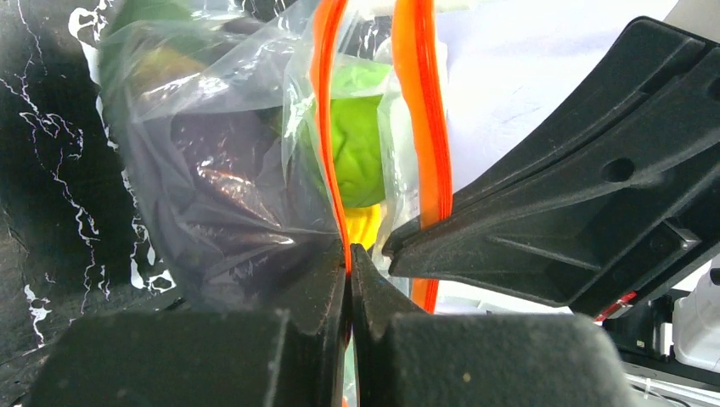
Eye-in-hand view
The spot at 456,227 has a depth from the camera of 5 in.
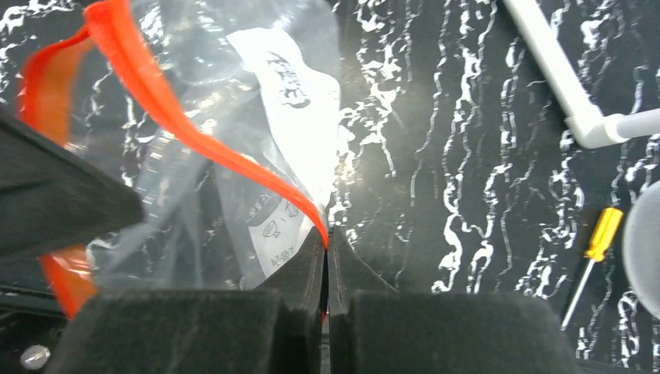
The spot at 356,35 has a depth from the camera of 15 in.
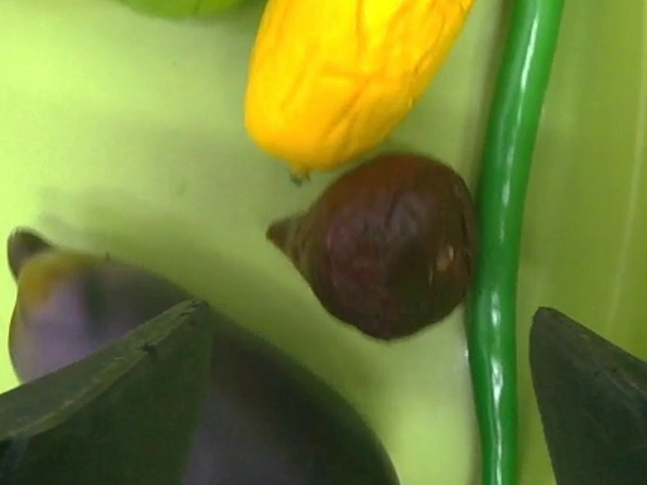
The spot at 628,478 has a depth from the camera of 4 in.
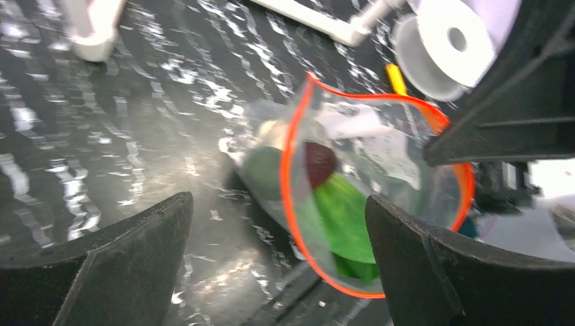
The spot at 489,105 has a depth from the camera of 7 in.
